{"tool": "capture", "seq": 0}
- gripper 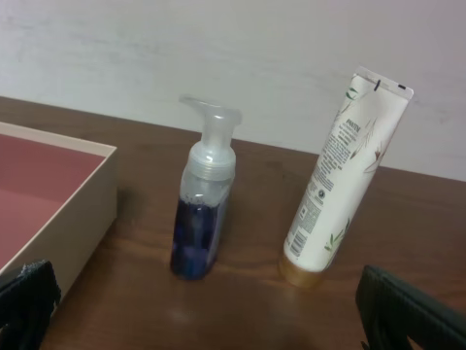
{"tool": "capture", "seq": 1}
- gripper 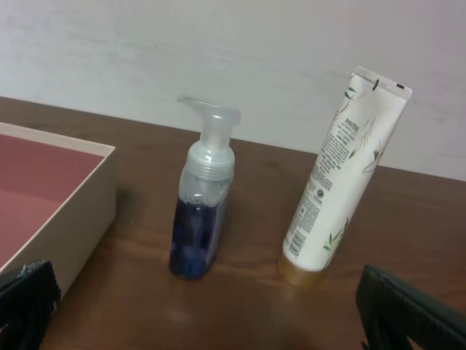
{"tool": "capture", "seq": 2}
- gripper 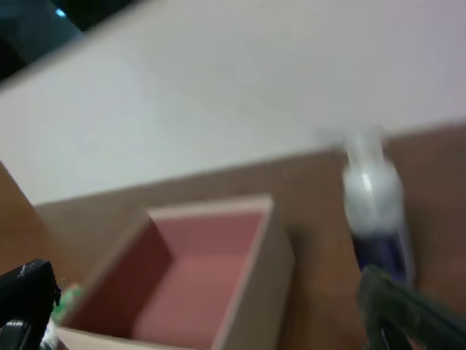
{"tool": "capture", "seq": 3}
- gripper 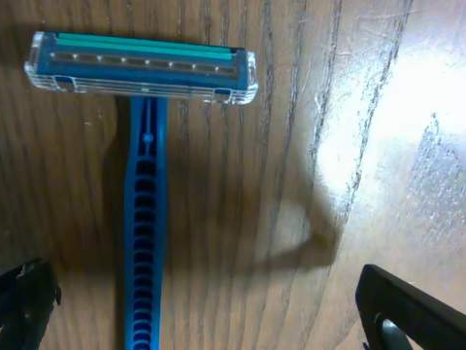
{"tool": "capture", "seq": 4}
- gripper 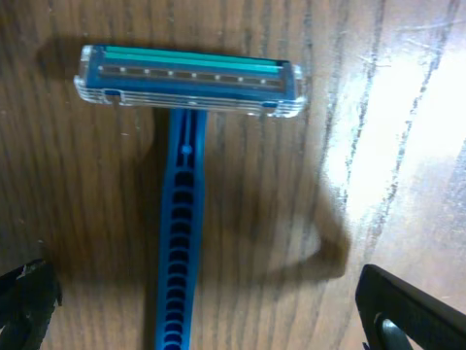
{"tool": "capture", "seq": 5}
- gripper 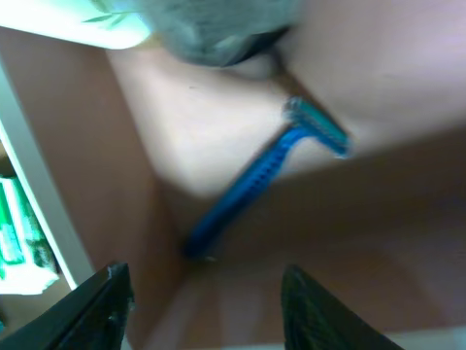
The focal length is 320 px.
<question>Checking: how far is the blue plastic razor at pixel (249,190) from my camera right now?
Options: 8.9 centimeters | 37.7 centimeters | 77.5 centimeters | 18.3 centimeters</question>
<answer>18.3 centimeters</answer>
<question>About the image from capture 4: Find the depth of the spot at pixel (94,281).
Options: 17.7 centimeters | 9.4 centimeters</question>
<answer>9.4 centimeters</answer>
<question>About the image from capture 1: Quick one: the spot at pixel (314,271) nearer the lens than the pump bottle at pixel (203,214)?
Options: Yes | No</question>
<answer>No</answer>
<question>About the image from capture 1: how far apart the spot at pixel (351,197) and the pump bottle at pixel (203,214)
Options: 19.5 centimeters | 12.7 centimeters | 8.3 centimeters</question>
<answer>12.7 centimeters</answer>
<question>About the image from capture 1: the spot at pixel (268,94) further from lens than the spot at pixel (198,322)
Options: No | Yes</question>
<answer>Yes</answer>
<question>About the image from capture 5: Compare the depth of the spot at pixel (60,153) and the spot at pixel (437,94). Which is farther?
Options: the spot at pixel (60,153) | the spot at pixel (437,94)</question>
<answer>the spot at pixel (437,94)</answer>
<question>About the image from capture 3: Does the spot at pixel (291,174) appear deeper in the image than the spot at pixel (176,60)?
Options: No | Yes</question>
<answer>Yes</answer>
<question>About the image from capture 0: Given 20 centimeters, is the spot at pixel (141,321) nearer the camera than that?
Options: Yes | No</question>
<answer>No</answer>
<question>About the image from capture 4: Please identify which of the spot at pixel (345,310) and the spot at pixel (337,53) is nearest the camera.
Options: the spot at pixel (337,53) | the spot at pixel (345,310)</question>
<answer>the spot at pixel (337,53)</answer>
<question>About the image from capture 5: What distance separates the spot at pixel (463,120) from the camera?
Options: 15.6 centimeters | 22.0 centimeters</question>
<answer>15.6 centimeters</answer>
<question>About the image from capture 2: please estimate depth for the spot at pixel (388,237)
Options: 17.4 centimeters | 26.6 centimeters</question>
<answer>26.6 centimeters</answer>
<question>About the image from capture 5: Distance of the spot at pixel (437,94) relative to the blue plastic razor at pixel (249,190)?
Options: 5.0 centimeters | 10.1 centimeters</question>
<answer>10.1 centimeters</answer>
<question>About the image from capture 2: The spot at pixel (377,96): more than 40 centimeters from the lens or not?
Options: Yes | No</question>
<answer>Yes</answer>
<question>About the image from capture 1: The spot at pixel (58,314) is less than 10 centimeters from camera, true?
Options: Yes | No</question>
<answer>No</answer>
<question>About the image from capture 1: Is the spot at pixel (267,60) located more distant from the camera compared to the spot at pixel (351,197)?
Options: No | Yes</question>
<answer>Yes</answer>
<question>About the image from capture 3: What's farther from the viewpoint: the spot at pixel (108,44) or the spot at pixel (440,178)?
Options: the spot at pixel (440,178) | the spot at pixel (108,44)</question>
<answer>the spot at pixel (440,178)</answer>
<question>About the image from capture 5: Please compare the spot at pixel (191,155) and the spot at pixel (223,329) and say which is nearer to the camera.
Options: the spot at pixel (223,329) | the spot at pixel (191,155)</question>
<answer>the spot at pixel (223,329)</answer>
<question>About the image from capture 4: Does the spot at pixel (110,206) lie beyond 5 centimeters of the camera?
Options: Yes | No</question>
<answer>Yes</answer>
